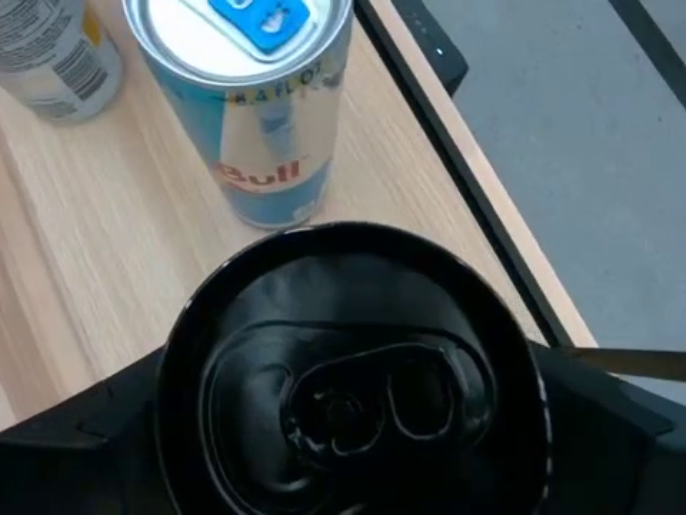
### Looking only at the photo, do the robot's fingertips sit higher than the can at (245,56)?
no

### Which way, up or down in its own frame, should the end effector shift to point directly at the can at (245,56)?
up

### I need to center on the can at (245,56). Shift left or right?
left

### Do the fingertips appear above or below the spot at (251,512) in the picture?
above

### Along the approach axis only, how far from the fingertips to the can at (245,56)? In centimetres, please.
1.7

